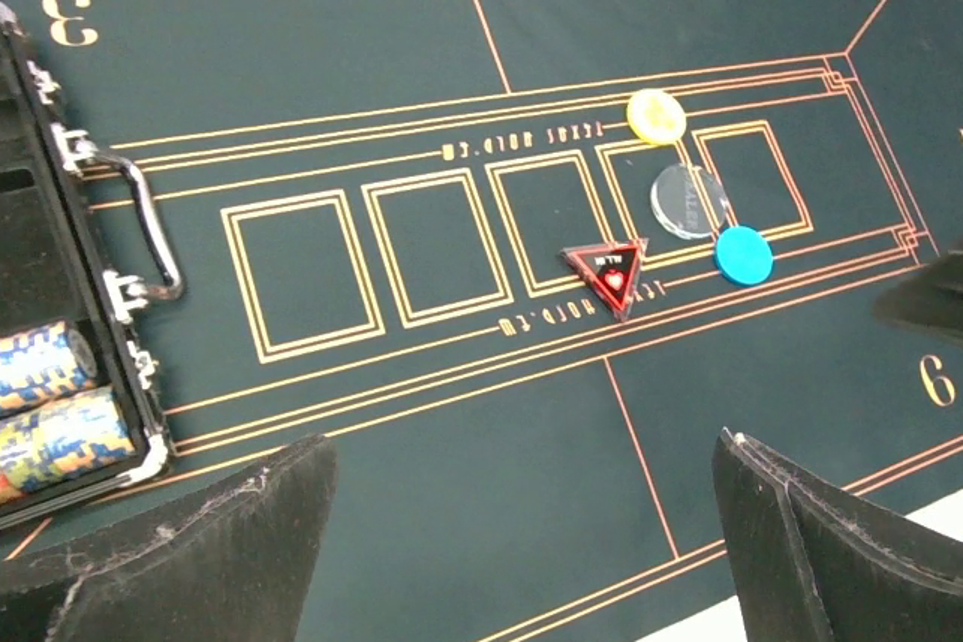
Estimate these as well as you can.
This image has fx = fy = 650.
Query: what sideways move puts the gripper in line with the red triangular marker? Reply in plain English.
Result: Approximately 4.2 centimetres right.
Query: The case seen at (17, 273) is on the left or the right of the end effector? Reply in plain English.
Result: I'm going with left.
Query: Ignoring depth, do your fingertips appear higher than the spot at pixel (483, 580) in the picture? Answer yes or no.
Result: Yes.
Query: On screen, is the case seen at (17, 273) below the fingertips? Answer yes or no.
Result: No.
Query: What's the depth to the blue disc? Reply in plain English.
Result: Roughly 52.2 centimetres.
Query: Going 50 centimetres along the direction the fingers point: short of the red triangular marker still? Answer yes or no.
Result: No
